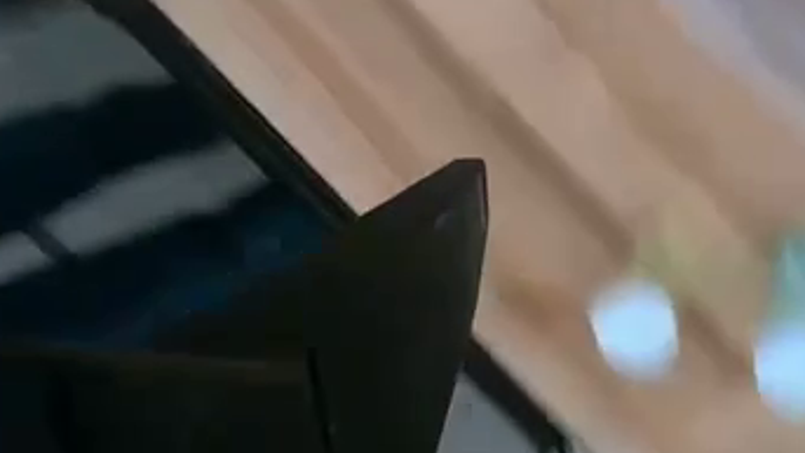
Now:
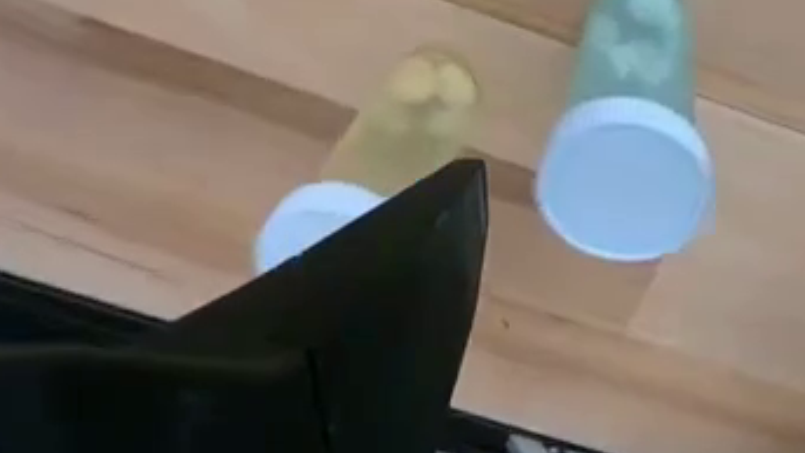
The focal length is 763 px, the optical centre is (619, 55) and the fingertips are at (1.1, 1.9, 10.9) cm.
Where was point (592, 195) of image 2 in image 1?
[784, 355]
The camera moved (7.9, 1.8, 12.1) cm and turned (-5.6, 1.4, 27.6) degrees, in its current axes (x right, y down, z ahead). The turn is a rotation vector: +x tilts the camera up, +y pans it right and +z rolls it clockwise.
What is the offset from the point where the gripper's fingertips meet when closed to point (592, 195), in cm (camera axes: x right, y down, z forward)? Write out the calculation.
Match in image 1: (784, 355)
Lens distortion: small
Corrected for the turn = (784, 355) rotated by (5.6, -1.4, -27.6) degrees = (860, 172)
Disparity in x = 860 - 592 = 268 px
Pixels from centre = 860 - 619 = 241 px
Depth = (focal length · move right - pixels from centre · move ahead) / disparity = (763 · 7.9 - 241 · 12.1) / 268 = (6027.7 - 2916.1) / 268 = 3111.6 / 268 = 11.6 cm
Right of the camera = (x - centre x) · depth / focal length = (592 - 619) · 11.6 / 763 = -0.4 cm
Down from the camera = (y - centre y) · depth / focal length = (195 - 55) · 11.6 / 763 = 2.1 cm
From the fingertips = (right, down, depth) - fingertips = (-0.4, 2.1, 11.6) - (1.1, 1.9, 10.9) = (-1.5, 0.2, 0.7) cm
Would closing now pinch that exact spot? maybe
